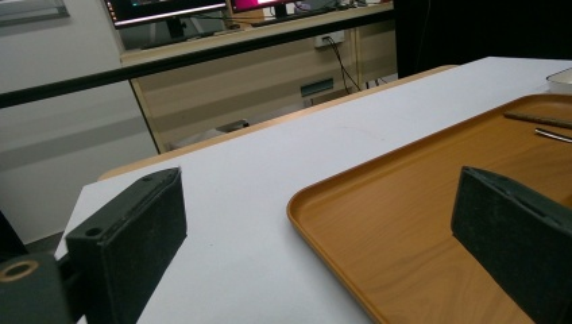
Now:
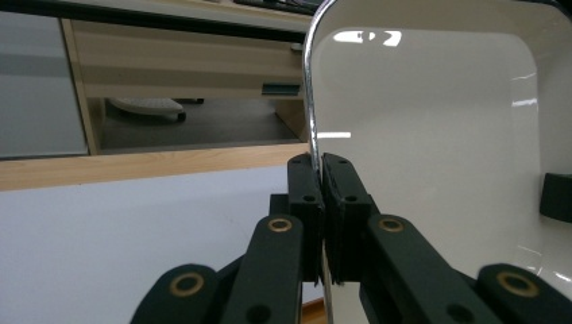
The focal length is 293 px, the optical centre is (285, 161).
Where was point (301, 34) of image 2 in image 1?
[323, 26]
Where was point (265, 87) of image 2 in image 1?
[302, 89]
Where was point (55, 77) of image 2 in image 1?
[138, 133]
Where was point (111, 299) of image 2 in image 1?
[293, 171]
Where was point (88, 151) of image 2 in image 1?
hidden
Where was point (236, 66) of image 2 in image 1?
[273, 79]
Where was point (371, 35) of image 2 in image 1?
out of view
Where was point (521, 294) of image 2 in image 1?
on the gripper
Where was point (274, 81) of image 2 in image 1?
[309, 81]
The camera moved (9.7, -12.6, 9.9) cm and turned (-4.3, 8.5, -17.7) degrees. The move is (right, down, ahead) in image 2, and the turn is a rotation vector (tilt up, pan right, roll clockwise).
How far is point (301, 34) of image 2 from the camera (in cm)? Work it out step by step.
Match in image 1: (323, 26)
Lens distortion: small
Corrected for the turn = (323, 26) rotated by (4.3, -8.5, 17.7) degrees = (324, 13)
Parallax in x = 324 − 301 = 23 px
Pixels from centre = 324 − 285 = 39 px
Depth = (focal length × move right − pixels from centre × move ahead) ÷ parallax = (293 × 9.7 − 39 × 9.9) ÷ 23 = (2842.1 − 386.1) ÷ 23 = 2456 ÷ 23 = 106.8 cm
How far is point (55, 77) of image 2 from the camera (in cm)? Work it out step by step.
Match in image 1: (138, 133)
Lens distortion: small
Corrected for the turn = (138, 133) rotated by (4.3, -8.5, 17.7) degrees = (98, 52)
Parallax in x = 98 − 55 = 43 px
Pixels from centre = 98 − 285 = -187 px
Depth = (focal length × move right − pixels from centre × move ahead) ÷ parallax = (293 × 9.7 − (-187) × 9.9) ÷ 43 = (2842.1 − (-1851.3)) ÷ 43 = 4693.4 ÷ 43 = 109.1 cm
